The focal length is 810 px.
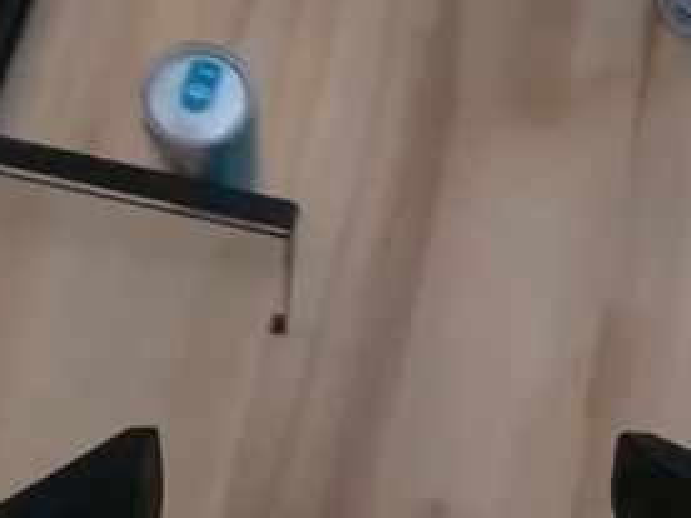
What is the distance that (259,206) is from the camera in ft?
0.97

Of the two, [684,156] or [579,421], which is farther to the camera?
[684,156]

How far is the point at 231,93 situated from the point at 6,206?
10.7 centimetres

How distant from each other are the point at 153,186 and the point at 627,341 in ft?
1.02

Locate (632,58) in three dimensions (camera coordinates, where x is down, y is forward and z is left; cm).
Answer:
(-13.0, 54.5, -18.7)

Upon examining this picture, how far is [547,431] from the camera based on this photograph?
46.0cm

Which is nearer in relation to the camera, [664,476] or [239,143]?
[664,476]

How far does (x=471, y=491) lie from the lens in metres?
0.45

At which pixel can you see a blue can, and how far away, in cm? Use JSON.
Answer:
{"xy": [196, 96], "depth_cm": 36.1}

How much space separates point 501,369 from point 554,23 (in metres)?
0.24

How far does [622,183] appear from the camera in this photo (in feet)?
1.69

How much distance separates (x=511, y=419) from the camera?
46.1 centimetres

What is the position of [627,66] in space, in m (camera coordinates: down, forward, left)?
(-0.124, 0.543, -0.183)

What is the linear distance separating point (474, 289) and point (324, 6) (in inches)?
8.20

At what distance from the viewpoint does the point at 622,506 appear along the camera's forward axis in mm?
106

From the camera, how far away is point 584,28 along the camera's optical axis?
0.55 meters

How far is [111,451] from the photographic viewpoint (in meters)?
0.10
